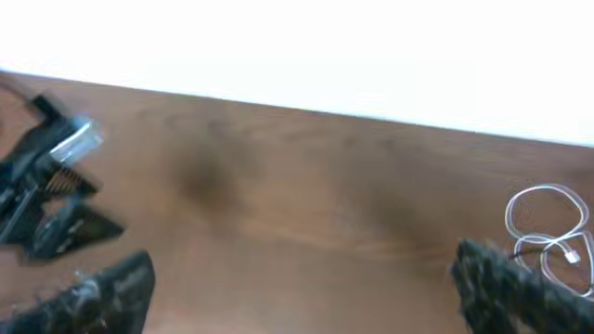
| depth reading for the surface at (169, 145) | 0.707 meters |
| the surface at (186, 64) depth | 0.731 meters |
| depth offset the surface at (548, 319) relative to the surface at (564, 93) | -0.527 meters |
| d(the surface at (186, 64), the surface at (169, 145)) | 0.202 meters |
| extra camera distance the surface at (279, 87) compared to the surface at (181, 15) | 0.098 meters |
